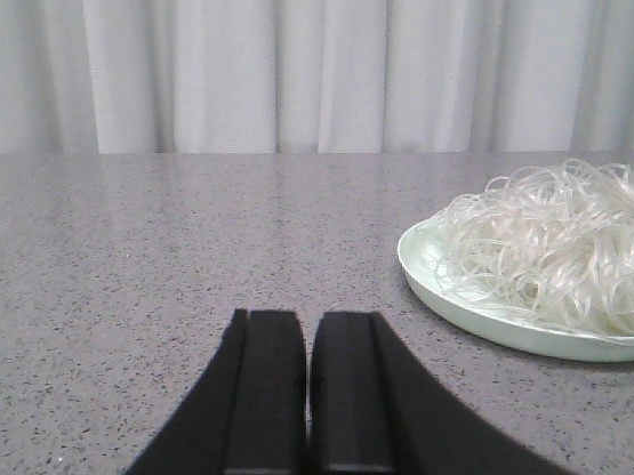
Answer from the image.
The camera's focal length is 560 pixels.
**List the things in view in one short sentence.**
A pale plate of thin translucent strands sits on a speckled grey surface, with a white ridged backdrop behind and two dark gripper fingers in front.

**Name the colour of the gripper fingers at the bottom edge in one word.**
Black

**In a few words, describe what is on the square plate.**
The plate is round, holding pale, translucent strands.

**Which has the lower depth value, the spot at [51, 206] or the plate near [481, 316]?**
the plate near [481, 316]

